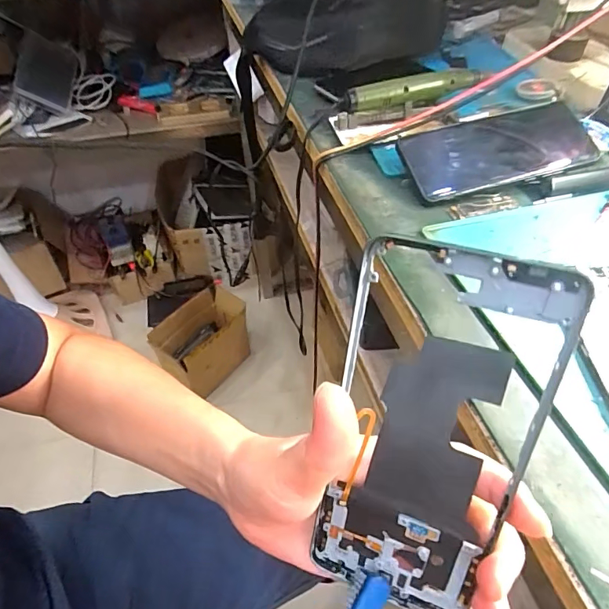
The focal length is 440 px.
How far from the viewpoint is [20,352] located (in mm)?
302

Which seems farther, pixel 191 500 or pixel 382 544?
pixel 191 500

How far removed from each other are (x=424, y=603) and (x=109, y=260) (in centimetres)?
133.9

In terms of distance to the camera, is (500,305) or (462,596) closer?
(500,305)

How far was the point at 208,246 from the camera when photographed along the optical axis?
132.2 cm

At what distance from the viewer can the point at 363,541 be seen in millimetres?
199

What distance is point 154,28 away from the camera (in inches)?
44.53

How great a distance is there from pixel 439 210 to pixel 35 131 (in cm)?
92.0

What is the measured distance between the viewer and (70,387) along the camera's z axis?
1.039 feet

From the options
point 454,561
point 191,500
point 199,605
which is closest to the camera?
point 454,561

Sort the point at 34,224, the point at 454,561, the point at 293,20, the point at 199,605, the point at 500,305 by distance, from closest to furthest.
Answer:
the point at 500,305
the point at 454,561
the point at 199,605
the point at 293,20
the point at 34,224

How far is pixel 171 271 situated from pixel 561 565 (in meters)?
1.322

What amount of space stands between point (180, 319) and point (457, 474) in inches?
42.14

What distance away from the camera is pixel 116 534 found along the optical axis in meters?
0.432

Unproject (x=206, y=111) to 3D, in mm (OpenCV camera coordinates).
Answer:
(-217, -417, 1039)

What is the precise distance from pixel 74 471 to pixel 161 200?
907mm

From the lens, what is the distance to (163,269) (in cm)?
138.5

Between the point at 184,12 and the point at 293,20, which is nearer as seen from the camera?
the point at 293,20

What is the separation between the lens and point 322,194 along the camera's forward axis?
0.469 metres

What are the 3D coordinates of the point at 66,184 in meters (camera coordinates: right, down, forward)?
(-0.811, -0.390, 1.566)

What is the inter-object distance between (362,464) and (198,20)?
43.54 inches

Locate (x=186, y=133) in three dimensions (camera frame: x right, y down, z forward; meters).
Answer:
(-0.265, -0.372, 1.042)

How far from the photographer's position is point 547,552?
0.199m
